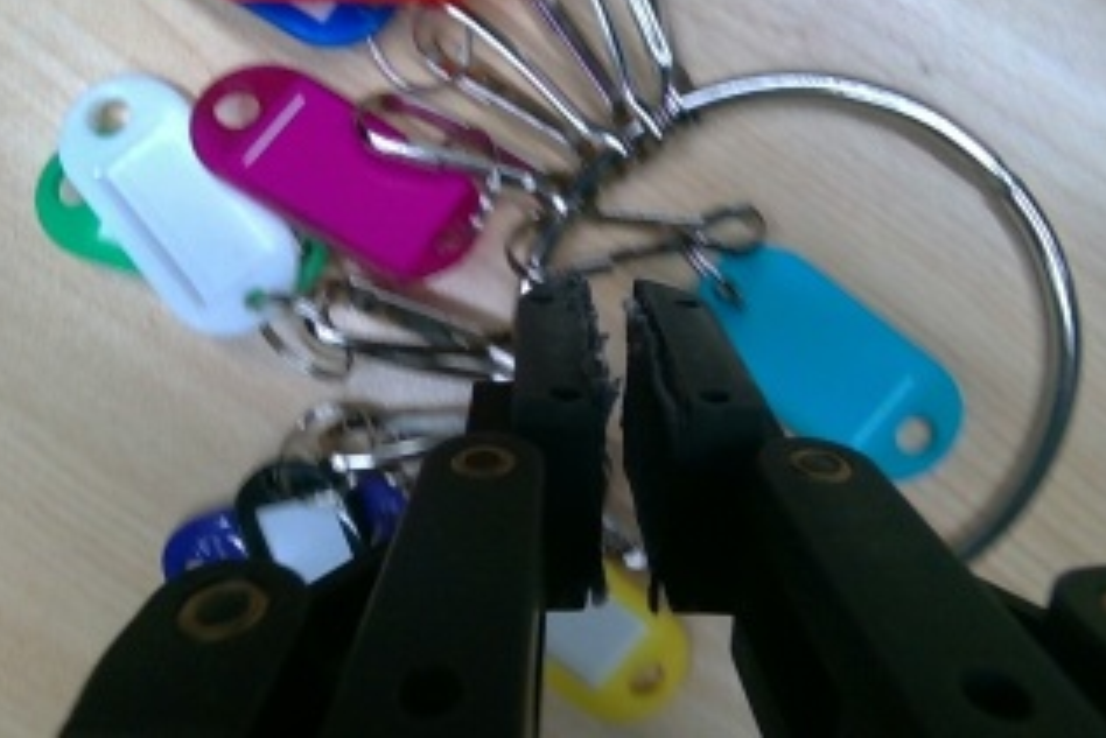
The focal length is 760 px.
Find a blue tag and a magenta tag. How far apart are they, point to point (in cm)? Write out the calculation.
Blue tag: pixel (859, 389), depth ≈ 11.9 cm
Magenta tag: pixel (390, 208), depth ≈ 11.6 cm
Difference in the image plane ≈ 7.8 cm
Depth difference = 11.9 − 11.6 = 0.3 cm
Straight-line distance = √(difference in the image plane² + depth difference²) = √(7.8² + 0.3²) = 7.8 cm
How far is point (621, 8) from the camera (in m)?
0.116
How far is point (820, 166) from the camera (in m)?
0.118
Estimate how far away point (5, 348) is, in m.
0.134
